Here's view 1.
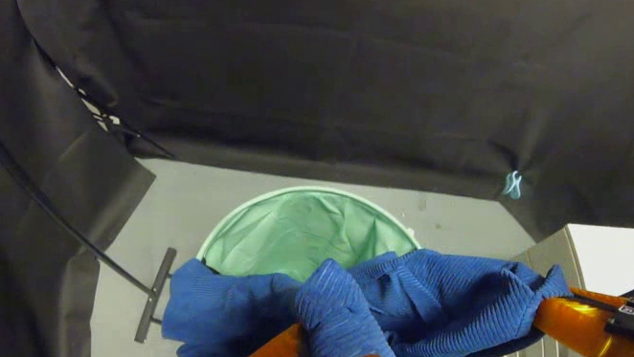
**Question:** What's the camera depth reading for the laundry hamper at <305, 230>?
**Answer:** 57 centimetres.

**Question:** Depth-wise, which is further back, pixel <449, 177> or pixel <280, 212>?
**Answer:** Pixel <449, 177>.

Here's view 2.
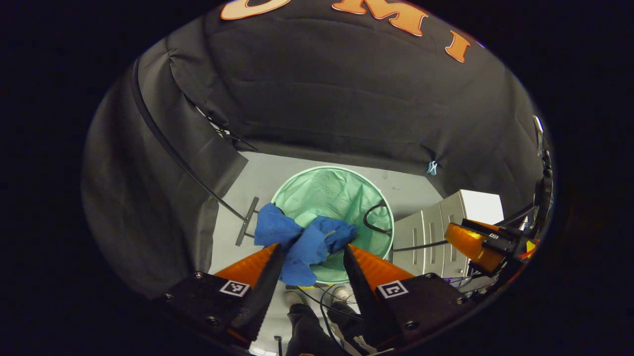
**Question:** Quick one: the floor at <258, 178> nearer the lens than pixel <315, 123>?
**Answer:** No.

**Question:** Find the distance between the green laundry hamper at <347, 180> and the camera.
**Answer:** 50 centimetres.

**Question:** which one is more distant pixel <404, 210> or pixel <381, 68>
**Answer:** Pixel <404, 210>.

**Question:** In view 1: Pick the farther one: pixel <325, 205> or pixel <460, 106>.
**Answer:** Pixel <460, 106>.

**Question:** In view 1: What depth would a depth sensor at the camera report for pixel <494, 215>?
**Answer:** 113 centimetres.

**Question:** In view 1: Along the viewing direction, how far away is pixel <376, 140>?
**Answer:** 91 centimetres.

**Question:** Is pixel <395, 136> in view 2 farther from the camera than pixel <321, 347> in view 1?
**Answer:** Yes.

